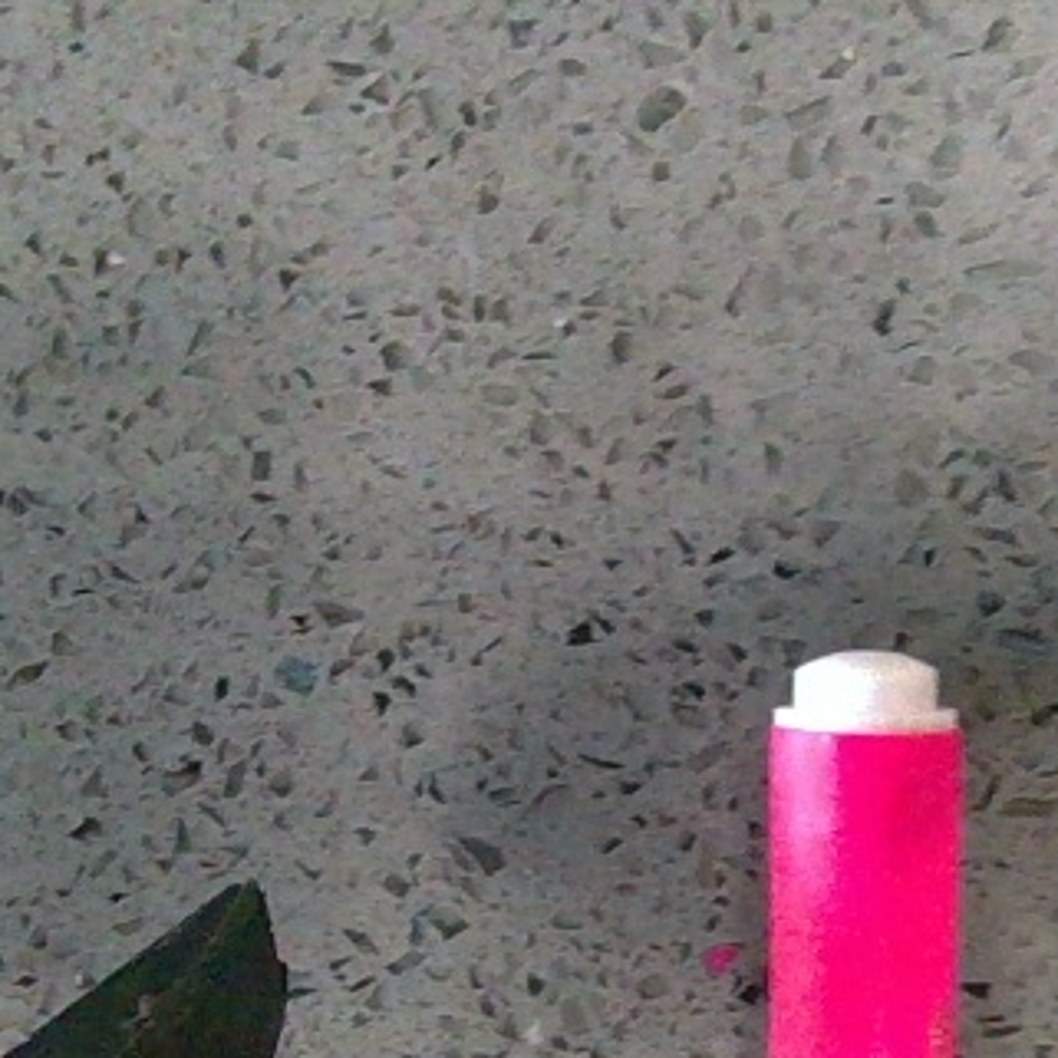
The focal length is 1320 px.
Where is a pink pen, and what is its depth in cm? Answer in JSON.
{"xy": [865, 766], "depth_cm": 10.5}
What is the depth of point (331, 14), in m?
0.123
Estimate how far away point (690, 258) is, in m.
0.117
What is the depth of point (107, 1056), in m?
0.077
